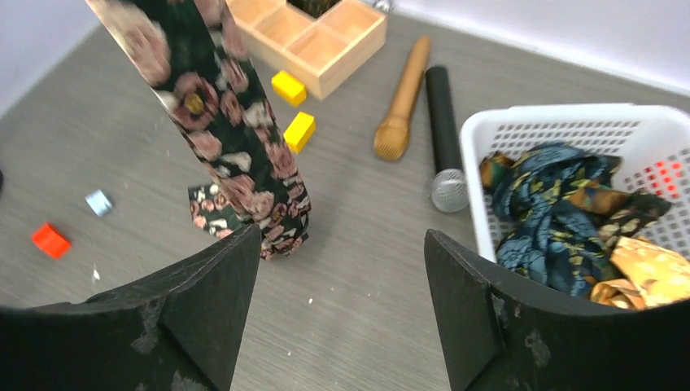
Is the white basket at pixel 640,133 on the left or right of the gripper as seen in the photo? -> The white basket at pixel 640,133? right.
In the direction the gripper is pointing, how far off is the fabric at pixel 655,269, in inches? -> 3.7in more.
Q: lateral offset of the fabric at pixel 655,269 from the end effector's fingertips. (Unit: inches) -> It's 12.9in right.
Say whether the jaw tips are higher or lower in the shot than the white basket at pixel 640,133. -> In the shot, the jaw tips appear lower than the white basket at pixel 640,133.
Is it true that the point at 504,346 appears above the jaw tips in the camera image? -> No.
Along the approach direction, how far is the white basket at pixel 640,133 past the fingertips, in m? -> Around 0.238m to go.
